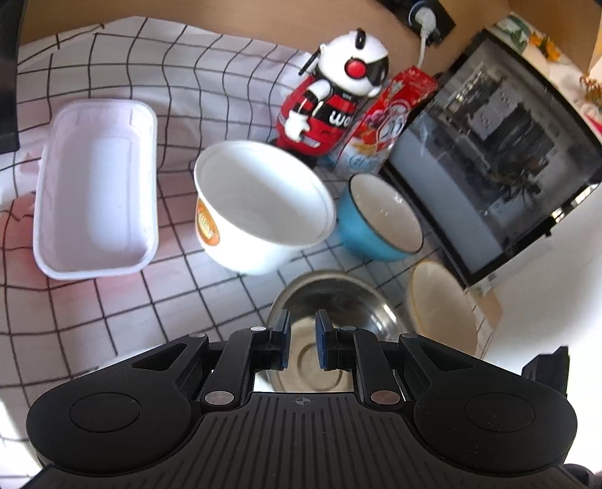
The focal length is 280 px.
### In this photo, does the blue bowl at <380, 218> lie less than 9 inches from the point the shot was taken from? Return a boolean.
False

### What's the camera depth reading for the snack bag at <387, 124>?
16 inches.

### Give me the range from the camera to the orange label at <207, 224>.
9 inches.

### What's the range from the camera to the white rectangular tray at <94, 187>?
8 inches.

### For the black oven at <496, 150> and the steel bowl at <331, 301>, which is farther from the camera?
The black oven.

